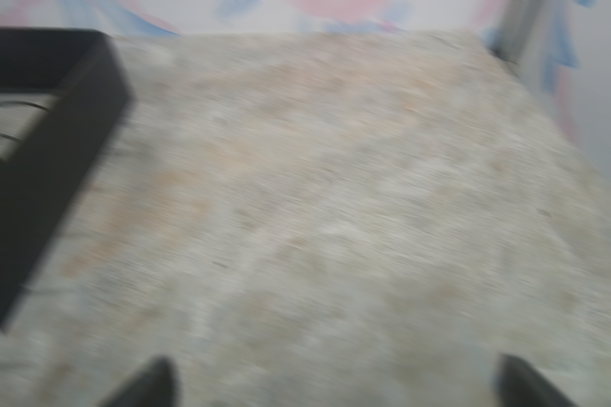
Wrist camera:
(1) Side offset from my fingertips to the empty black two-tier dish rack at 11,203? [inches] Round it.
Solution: left by 6
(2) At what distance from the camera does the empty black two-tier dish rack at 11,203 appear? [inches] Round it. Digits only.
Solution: 6
